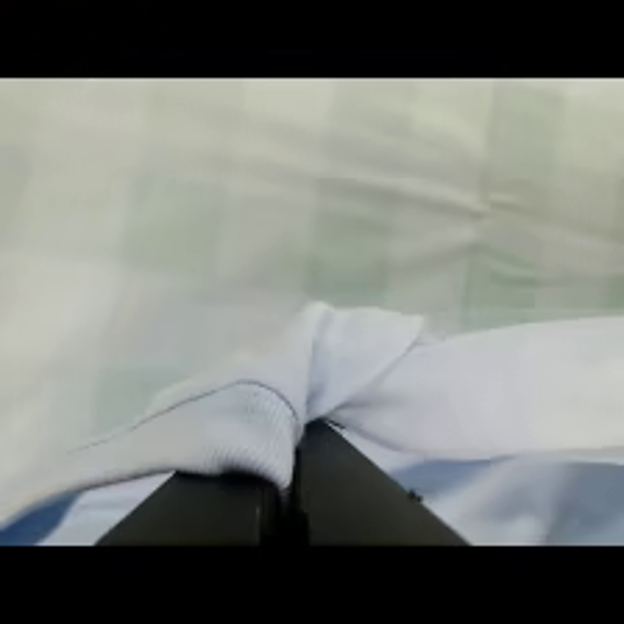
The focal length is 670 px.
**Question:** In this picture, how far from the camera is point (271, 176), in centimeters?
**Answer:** Depth: 28.6 cm.

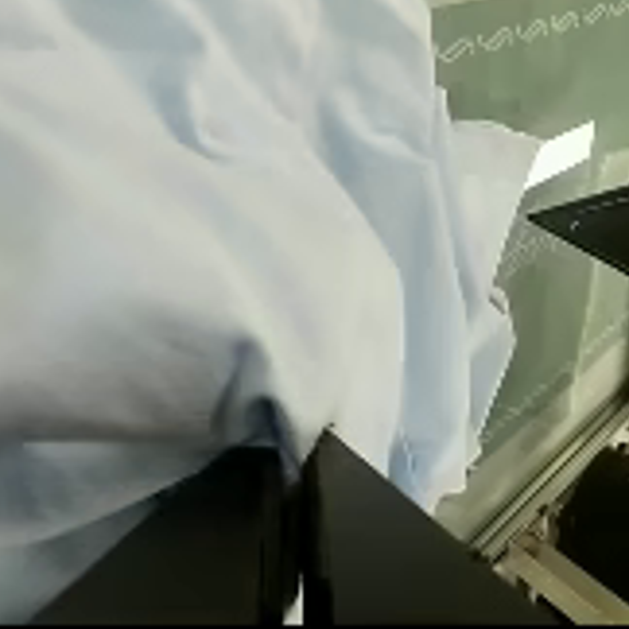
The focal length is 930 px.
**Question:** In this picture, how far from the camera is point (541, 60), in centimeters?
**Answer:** Depth: 45.5 cm.

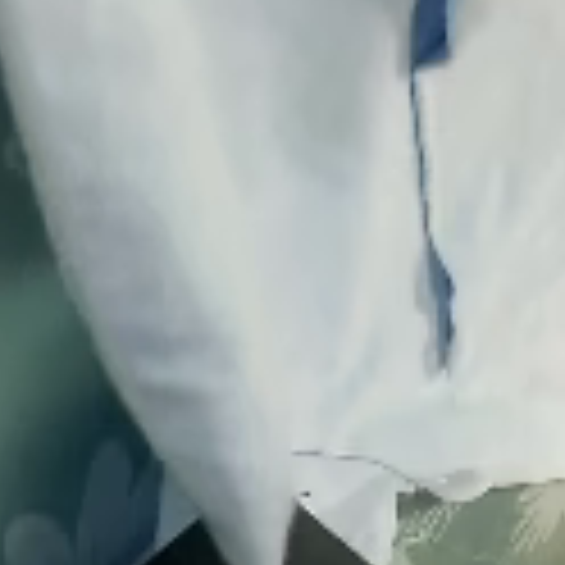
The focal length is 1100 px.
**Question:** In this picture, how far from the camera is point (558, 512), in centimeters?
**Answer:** Depth: 52.4 cm.

